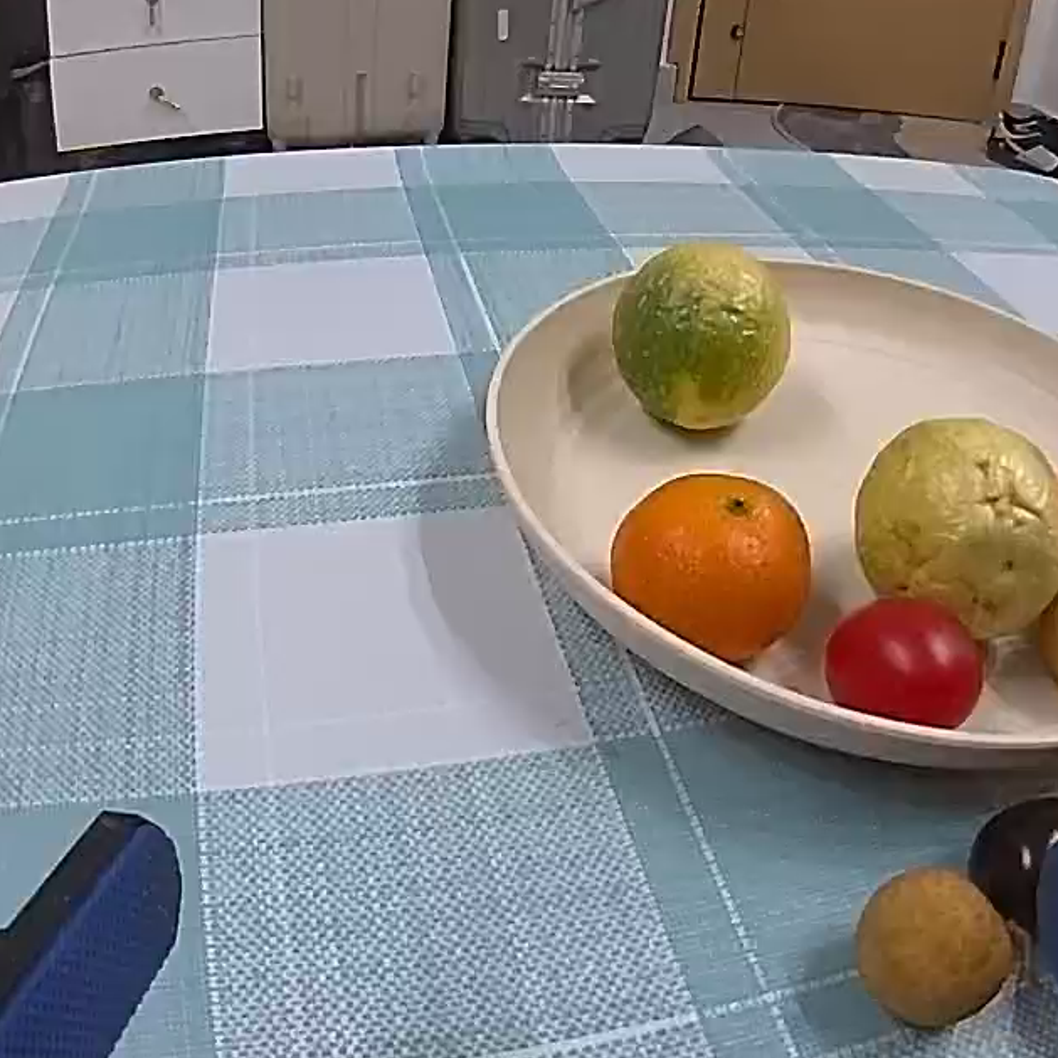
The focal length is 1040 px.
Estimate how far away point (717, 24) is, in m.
2.095
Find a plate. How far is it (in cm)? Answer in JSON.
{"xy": [892, 354], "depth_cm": 33.1}
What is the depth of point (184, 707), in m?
0.201
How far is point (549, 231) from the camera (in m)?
0.411
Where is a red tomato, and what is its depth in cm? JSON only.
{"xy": [892, 658], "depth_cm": 19.6}
